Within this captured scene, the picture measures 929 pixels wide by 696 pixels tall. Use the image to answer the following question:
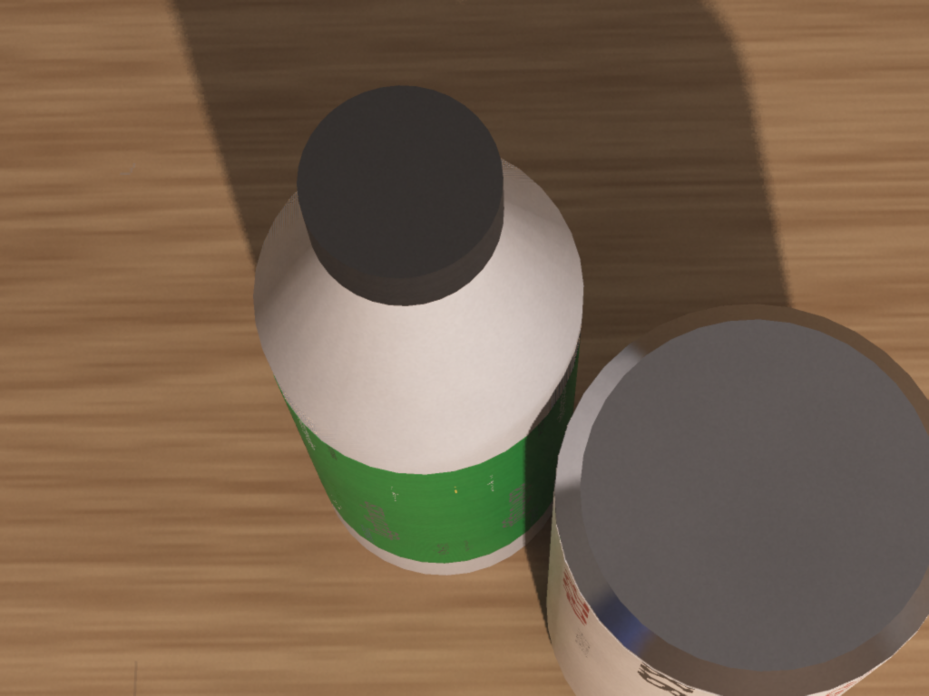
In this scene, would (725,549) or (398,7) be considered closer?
(725,549)

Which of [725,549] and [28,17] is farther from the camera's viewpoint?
[28,17]

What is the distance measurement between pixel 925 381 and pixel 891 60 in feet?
0.262

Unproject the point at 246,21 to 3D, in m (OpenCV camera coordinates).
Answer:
(-0.053, -0.080, 0.477)

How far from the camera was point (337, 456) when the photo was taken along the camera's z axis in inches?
13.64

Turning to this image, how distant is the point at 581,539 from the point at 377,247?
6.5 centimetres

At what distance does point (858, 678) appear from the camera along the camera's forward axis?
31.2cm

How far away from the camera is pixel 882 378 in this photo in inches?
12.62

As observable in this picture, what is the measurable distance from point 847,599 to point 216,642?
171mm

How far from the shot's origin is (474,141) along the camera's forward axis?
285 millimetres

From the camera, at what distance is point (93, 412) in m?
0.450

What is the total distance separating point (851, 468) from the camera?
0.316 m

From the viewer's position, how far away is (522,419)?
0.329 m

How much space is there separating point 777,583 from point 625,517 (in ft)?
0.086

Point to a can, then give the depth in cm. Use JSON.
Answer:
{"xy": [740, 511], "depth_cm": 31.5}

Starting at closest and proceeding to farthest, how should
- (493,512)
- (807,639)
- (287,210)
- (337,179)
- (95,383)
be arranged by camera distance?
1. (337,179)
2. (807,639)
3. (287,210)
4. (493,512)
5. (95,383)

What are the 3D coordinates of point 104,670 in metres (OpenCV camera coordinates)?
(-0.079, 0.071, 0.433)

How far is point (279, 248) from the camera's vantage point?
32.2cm
